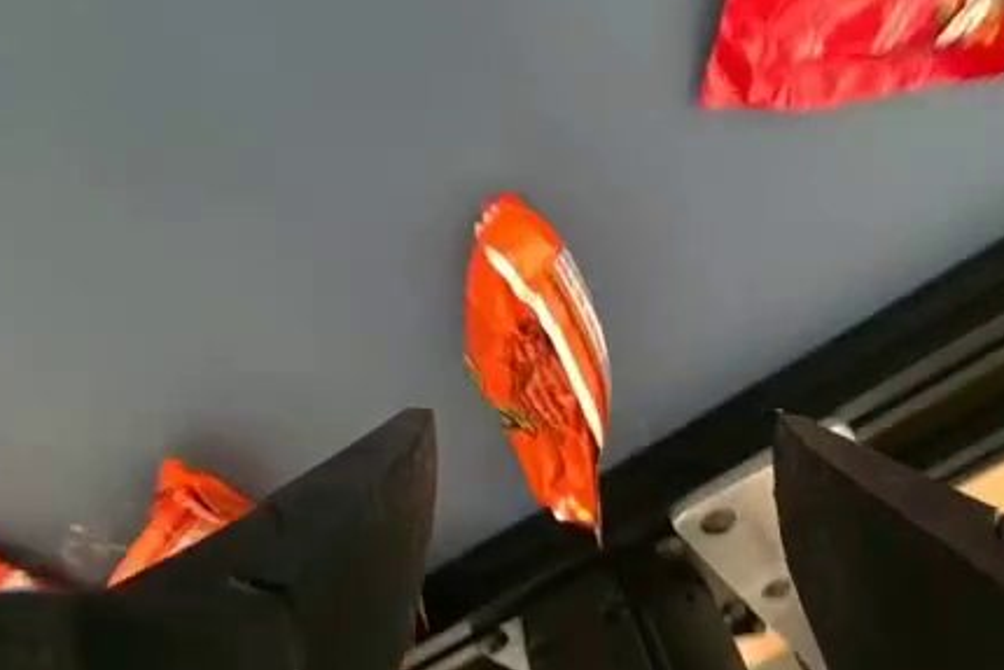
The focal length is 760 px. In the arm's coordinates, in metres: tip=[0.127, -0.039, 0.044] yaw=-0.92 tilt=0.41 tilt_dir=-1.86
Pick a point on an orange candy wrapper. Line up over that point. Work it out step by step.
Orange candy wrapper: at (533, 337)
Spot straight below the gripper: (543, 274)
Offset right in the picture ≈ -0.003 m
Offset up in the picture ≈ -0.011 m
Picture right, in the arm's axes = (cos(yaw), sin(yaw)) = (cos(-0.92), sin(-0.92)) = (0.606, -0.796)
Picture up, in the arm's axes = (-sin(yaw), cos(yaw)) = (0.796, 0.606)
Move = offset right * picture right + offset up * picture up = -0.003 * (0.606, -0.796) + (-0.011) * (0.796, 0.606) = (-0.011, -0.004) m
New position = tip + move = (0.127, -0.039) + (-0.011, -0.004) = (0.116, -0.043) m
Length of the move = sqrt((-0.011)^2 + (-0.004)^2) = 0.012 m
Already lined up (within 0.02 m)? 0.012 < 0.02, so yes
